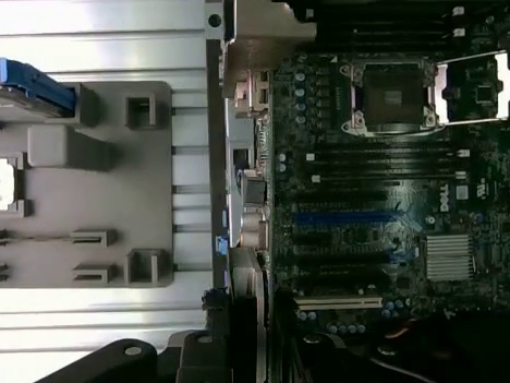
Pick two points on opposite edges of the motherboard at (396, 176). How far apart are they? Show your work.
Physical size ≈ 25.9 cm
Edges: (394, 55), (399, 318)
Size in pixels = √((399 - 394)² + (318 - 55)²) = 263 px
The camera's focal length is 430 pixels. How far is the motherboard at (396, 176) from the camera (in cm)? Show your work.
Distance = focal length · physical size / size in pixels = 430 · 25.9 / 263 = 42.3 cm
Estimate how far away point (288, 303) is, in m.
0.146
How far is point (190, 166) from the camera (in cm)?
44.1
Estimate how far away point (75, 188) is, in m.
0.435
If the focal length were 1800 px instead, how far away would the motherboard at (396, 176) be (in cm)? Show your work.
Distance = focal length · physical size / size in pixels = 1800 · 25.9 / 263 = 177.3 cm
